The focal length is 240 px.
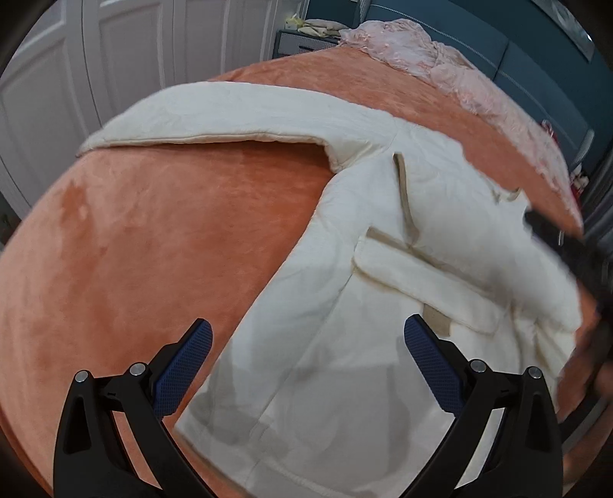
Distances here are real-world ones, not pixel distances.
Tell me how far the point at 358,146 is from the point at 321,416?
10.43 inches

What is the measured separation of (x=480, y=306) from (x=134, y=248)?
32.7 cm

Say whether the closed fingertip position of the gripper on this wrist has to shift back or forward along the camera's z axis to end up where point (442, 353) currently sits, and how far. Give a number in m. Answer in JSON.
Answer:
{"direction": "back", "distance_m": 0.057}

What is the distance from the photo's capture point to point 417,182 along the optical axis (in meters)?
0.26

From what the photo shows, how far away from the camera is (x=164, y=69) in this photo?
2.139 ft

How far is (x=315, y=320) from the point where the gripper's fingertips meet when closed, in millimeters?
29

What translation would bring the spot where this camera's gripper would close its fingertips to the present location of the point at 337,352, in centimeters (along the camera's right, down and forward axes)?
(2.1, 3.3, 1.4)

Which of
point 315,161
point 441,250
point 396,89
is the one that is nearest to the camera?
point 441,250

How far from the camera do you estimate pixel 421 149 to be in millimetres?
309

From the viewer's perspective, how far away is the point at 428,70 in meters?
0.77

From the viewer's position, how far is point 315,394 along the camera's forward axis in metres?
0.13

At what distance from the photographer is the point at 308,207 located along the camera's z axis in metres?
0.23

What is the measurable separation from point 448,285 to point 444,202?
0.12m

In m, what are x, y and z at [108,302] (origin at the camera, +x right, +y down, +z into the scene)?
(-0.161, 0.044, 0.139)

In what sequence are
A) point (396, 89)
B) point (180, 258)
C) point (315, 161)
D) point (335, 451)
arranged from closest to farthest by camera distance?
point (335, 451) → point (180, 258) → point (315, 161) → point (396, 89)

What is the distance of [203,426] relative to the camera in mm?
108

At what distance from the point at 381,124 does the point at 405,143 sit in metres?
0.05

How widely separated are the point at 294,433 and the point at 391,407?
66 mm

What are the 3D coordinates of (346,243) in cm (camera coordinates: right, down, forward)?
(3.3, -0.5, 19.2)

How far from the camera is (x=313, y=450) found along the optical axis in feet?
0.35

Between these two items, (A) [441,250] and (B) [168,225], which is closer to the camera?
(B) [168,225]

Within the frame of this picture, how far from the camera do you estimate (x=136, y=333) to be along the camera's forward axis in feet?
0.45

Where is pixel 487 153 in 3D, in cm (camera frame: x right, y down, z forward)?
(52.9, -27.8, 49.7)

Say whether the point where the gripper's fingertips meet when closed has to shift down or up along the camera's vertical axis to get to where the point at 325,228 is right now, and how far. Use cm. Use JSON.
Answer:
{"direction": "up", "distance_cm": 5.2}

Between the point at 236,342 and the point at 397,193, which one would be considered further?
the point at 397,193

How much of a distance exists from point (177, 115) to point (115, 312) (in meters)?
0.26
